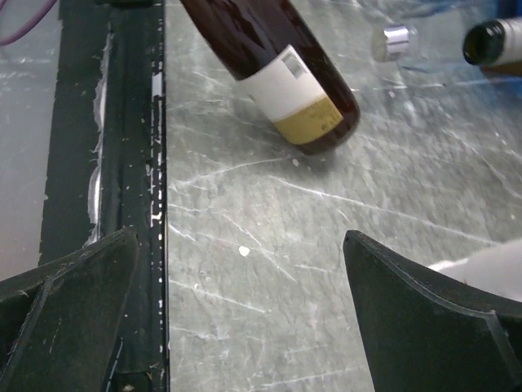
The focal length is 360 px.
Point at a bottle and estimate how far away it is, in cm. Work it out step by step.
Location: (261, 40)
Edges: (240, 87), (311, 34)
Size in pixels = √((311 − 240)² + (87 − 34)²) = 89 px
True size ≈ 7.1 cm
Depth = focal length × true size / size in pixels = 360 × 7.1 / 89 = 28.7 cm
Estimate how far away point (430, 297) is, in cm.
7.7
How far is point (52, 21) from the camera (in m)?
0.424
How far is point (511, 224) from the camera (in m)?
0.352
